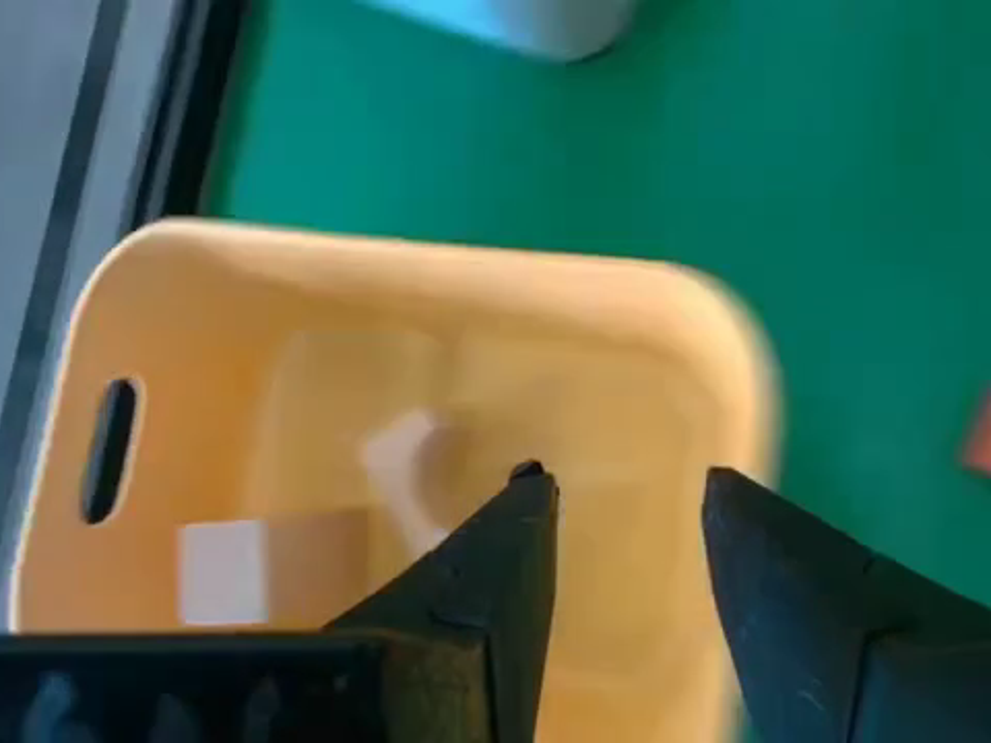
Is the orange bin located at column 587, row 362 within 1 centimeter of the line the gripper points along? True or false? false
Does a 30 centimeters forward stroke of the gripper carry the fingertips past the orange bin located at column 587, row 362? True or false? true
